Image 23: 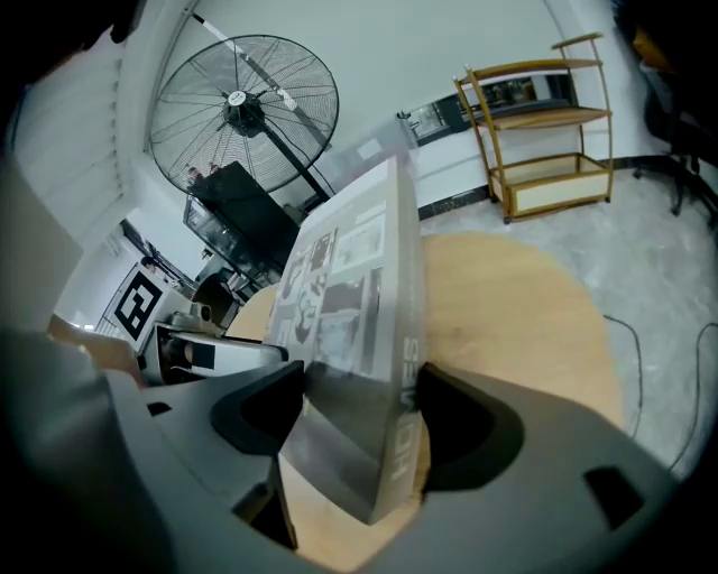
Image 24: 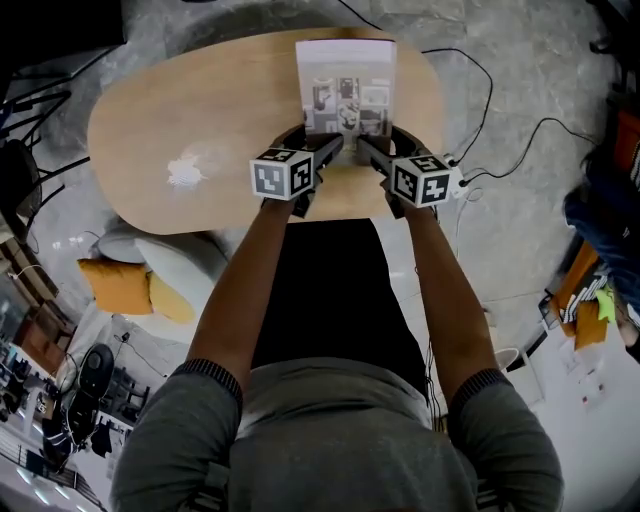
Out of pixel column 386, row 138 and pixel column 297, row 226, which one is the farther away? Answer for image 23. pixel column 297, row 226
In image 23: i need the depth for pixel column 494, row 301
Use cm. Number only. 13.5
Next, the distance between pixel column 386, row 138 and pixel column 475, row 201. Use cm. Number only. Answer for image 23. 64.6
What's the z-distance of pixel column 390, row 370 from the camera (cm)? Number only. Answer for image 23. 6.7
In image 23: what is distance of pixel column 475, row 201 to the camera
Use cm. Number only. 84.3
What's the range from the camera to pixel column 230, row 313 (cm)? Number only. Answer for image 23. 101.4
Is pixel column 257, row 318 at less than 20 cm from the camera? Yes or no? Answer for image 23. No
